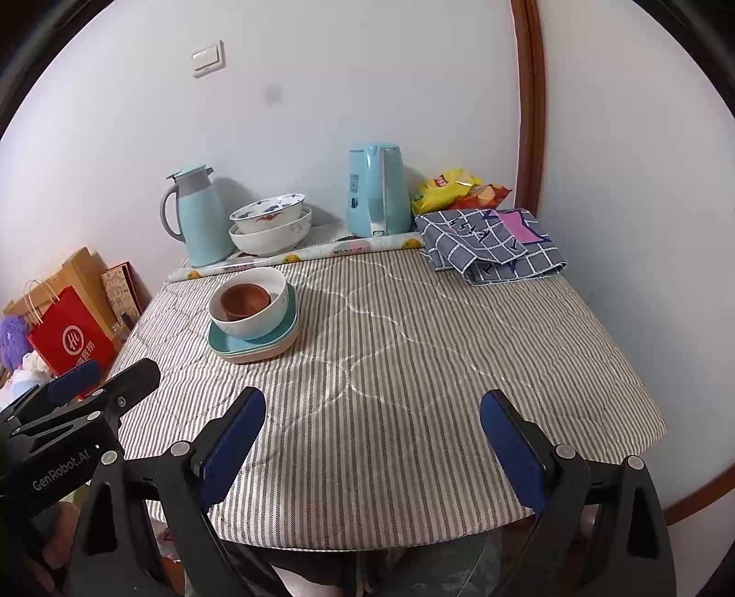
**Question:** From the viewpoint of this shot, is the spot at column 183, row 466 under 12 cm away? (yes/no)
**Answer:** Yes.

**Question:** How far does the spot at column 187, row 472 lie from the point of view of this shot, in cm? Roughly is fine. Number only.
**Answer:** 6

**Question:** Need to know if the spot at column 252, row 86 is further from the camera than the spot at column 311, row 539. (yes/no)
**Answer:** Yes.

